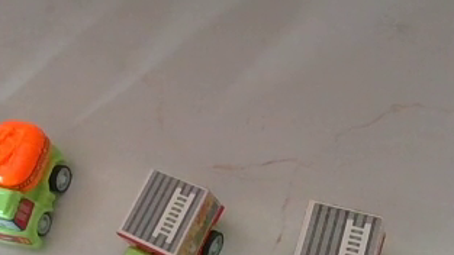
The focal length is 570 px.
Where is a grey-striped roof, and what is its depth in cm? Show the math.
Position in the image: (168, 203)
Endpoints: (148, 242), (180, 180)
Apparent size = √((180 − 148)² + (242 − 180)²) = 70 px
Real size ≈ 2.6 cm
Distance = focal length × real size ÷ apparent size = 570 × 2.6 ÷ 70 = 21.2 cm
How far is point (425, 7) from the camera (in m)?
0.264
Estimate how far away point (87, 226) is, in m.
0.256
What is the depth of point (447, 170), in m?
0.227
